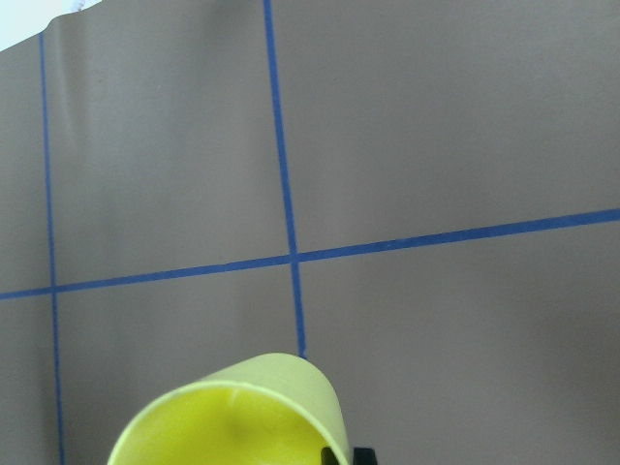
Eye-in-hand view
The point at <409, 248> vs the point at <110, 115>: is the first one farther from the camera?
Nope
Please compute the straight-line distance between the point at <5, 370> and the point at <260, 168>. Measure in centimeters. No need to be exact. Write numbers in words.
Fifty-five centimetres
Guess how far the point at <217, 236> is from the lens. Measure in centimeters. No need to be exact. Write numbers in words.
Fifty-four centimetres
